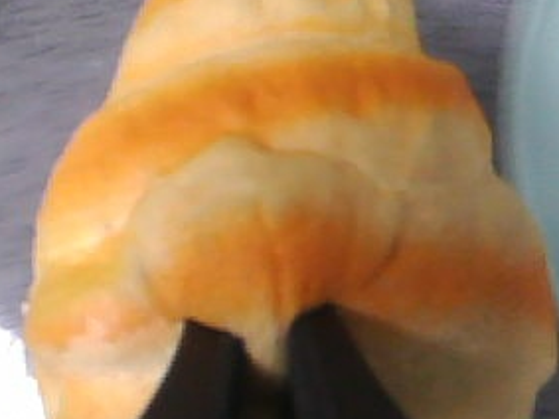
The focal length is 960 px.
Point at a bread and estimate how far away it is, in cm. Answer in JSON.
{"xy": [277, 161], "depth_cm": 11.9}
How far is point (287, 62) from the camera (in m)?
0.128
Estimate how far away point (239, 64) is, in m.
0.128
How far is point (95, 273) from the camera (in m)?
0.117
